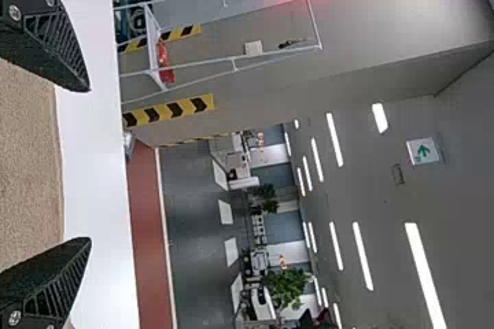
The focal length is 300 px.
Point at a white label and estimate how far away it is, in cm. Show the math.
Position in the image: (424, 154)
Opposite edges: (420, 138), (426, 162)
Apparent size = sqrt((426 - 420)^2 + (162 - 138)^2) = 25 px
Physical size: about 22.5 cm
Depth = focal length * physical size / apparent size = 300 * 22.5 / 25 = 270.0 cm
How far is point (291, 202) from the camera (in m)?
11.203
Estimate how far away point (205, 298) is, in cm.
418.5
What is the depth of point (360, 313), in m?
6.677
